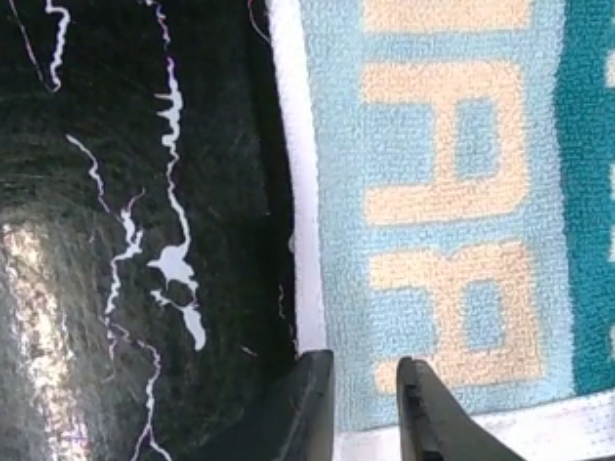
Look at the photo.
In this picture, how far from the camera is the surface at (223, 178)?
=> Close to 188 mm.
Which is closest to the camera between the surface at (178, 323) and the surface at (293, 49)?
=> The surface at (293, 49) is closest.
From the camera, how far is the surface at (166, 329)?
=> Approximately 189 mm.
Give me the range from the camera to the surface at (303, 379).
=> Depth: 122 mm.
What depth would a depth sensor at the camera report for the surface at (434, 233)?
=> 172 mm, roughly.
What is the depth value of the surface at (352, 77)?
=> 163 mm.
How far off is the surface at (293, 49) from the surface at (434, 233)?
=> That's roughly 50 mm.
